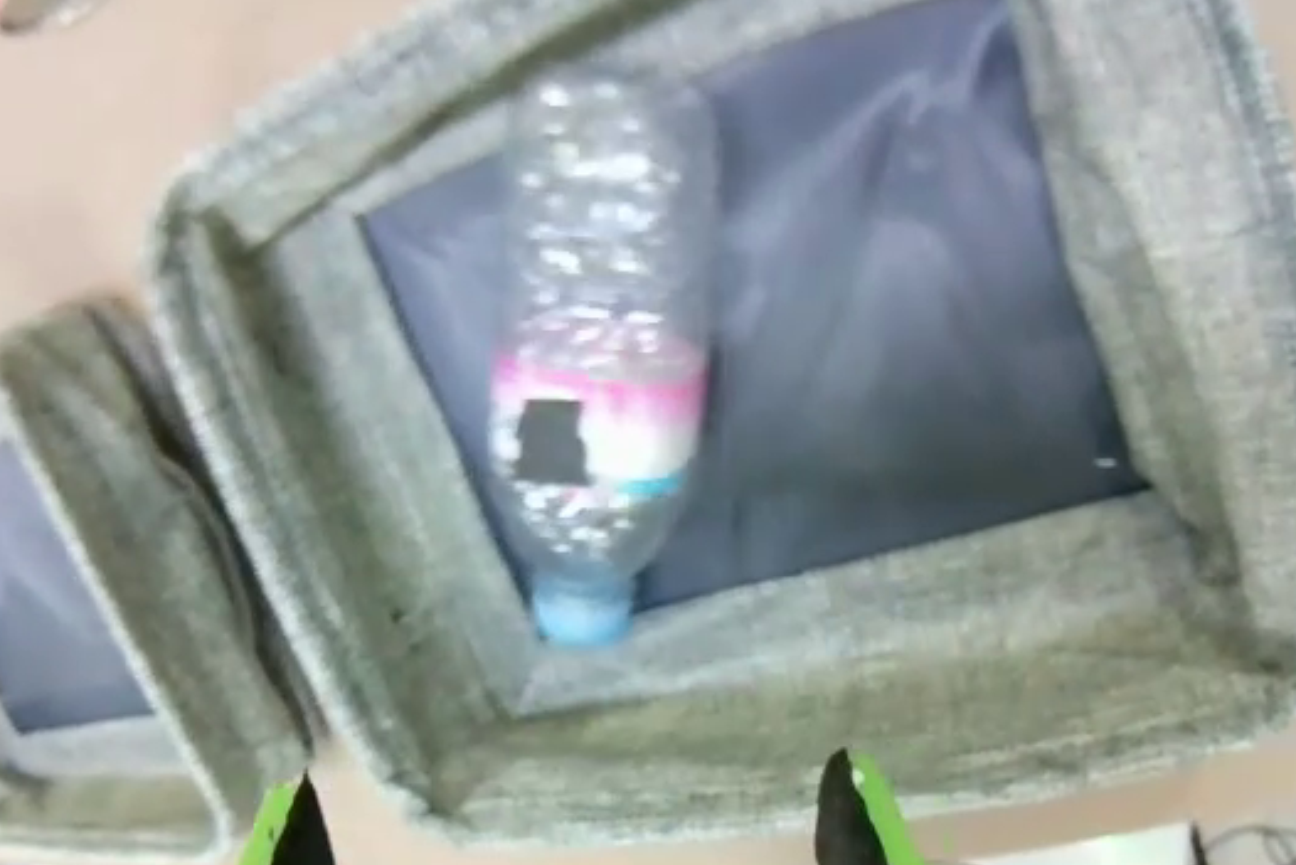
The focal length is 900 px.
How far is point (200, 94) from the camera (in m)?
0.28
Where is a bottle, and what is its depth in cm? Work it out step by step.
Location: (602, 363)
Edge pixels: (498, 351), (705, 367)
Size in pixels = sqrt((705 - 498)^2 + (367 - 351)^2) = 208 px
True size ≈ 5.7 cm
Distance from the camera = focal length * true size / size in pixels = 900 * 5.7 / 208 = 24.7 cm
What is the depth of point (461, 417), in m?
0.30
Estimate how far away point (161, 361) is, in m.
0.33
